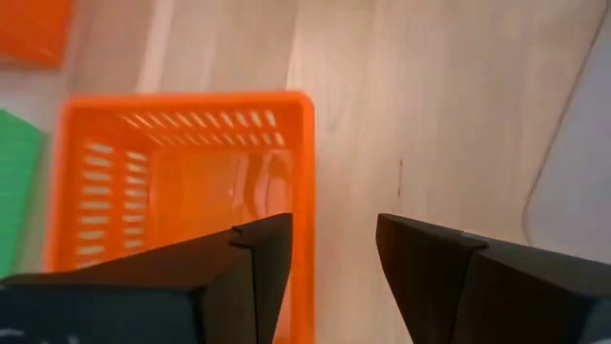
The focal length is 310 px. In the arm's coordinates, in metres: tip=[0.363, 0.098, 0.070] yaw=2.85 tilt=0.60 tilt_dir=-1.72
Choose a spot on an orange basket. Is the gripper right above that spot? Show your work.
Orange basket: pixel (181, 166)
Where the gripper would land: (337, 237)
Offset right in the image ~ -0.092 m
Offset up in the image ~ 0.041 m
Image right, in the arm's axes = (cos(yaw), sin(yaw)) = (cos(2.85), sin(2.85)) = (-0.958, 0.287)
Image up, in the arm's axes = (-sin(yaw), cos(yaw)) = (-0.287, -0.958)
Move = offset right * image right + offset up * image up = -0.092 * (-0.958, 0.287) + 0.041 * (-0.287, -0.958) = (0.076, -0.066) m
Target = tip + move = (0.363, 0.098) + (0.076, -0.066) = (0.439, 0.032) m
Length of the move = sqrt(0.076**2 + (-0.066)**2) = 0.101 m
Lined up (within 0.02 m)? 0.101 >= 0.02, so no
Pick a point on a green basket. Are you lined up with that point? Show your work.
Green basket: pixel (22, 139)
Where the gripper would land: (337, 237)
Offset right in the image ~ -0.171 m
Offset up in the image ~ 0.052 m
Image right, in the arm's axes = (cos(yaw), sin(yaw)) = (cos(2.85), sin(2.85)) = (-0.958, 0.287)
Image up, in the arm's axes = (-sin(yaw), cos(yaw)) = (-0.287, -0.958)
Move = offset right * image right + offset up * image up = -0.171 * (-0.958, 0.287) + 0.052 * (-0.287, -0.958) = (0.149, -0.099) m
Target = tip + move = (0.363, 0.098) + (0.149, -0.099) = (0.512, -0.001) m
Length of the move = sqrt(0.149**2 + (-0.099)**2) = 0.179 m
Lined up (within 0.02 m)? 0.179 >= 0.02, so no
